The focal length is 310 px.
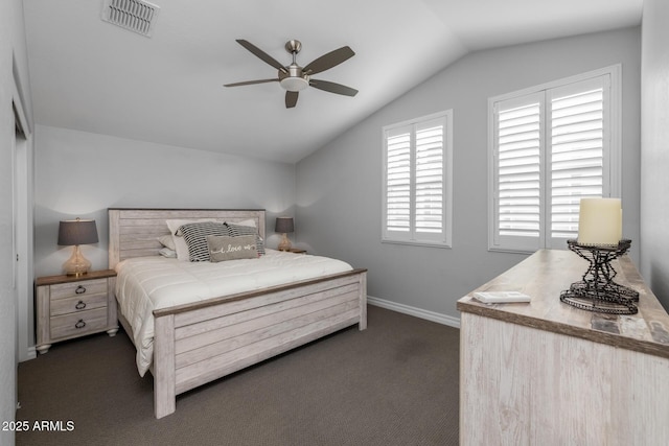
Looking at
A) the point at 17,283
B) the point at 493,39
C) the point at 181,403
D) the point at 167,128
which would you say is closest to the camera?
the point at 181,403

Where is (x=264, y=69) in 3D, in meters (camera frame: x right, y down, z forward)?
(-0.65, -1.43, 2.85)

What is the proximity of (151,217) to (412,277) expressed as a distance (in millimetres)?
3248

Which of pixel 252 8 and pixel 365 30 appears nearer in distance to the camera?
pixel 252 8

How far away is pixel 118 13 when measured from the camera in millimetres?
2090

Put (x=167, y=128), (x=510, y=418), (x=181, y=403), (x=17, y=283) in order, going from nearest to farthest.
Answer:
(x=510, y=418) → (x=181, y=403) → (x=17, y=283) → (x=167, y=128)

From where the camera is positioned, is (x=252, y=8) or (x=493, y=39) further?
(x=493, y=39)

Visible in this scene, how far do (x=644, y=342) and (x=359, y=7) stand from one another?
266 centimetres

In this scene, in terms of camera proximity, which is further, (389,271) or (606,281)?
(389,271)

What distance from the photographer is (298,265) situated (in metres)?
2.97

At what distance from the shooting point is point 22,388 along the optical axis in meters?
2.20

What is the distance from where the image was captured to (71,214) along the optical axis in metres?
3.26

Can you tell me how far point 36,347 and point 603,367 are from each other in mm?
3897

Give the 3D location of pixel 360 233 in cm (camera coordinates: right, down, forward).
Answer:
(36, 15, 430)

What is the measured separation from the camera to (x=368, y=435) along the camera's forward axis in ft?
5.81

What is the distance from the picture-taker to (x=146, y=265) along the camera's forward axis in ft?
9.70

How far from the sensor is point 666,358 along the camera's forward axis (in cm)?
66

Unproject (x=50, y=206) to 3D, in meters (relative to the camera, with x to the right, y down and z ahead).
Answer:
(-2.91, -0.17, 3.14)

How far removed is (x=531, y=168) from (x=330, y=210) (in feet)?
8.74

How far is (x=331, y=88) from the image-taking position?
2561 millimetres

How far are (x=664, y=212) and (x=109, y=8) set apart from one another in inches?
126

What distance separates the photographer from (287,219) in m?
4.82

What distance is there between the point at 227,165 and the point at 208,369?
10.1 feet
